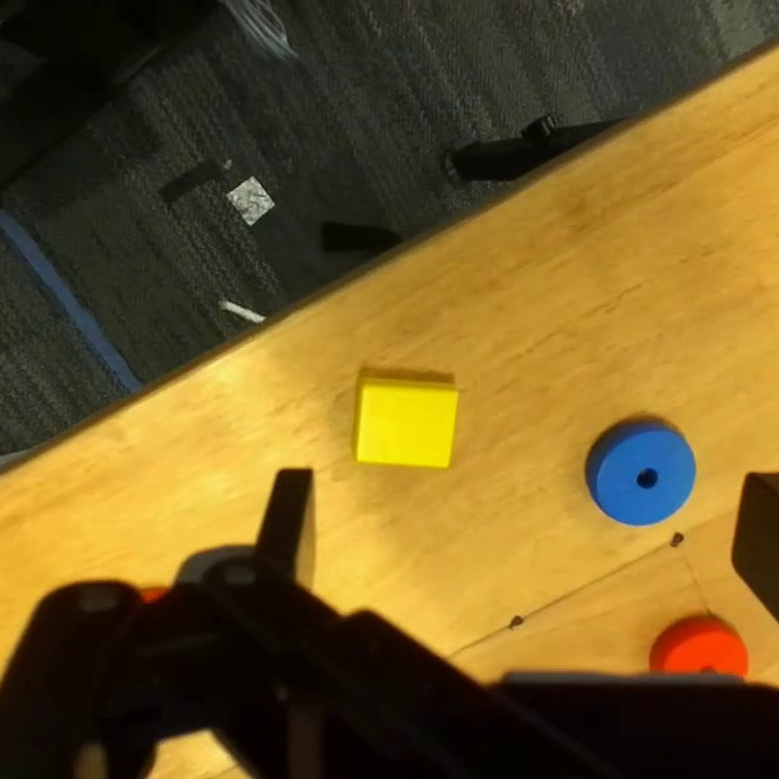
What distance separates the blue disc from the camera?
about 276 mm
What's the z-distance of the yellow block from the camera?
about 257 mm
Please compute the straight-line distance between the yellow block located at (404, 418) and the blue disc located at (639, 469).
about 87 mm
Is the breadth of the yellow block smaller than 50 mm?
yep
Across, is the blue disc bigger than 20 mm?
yep
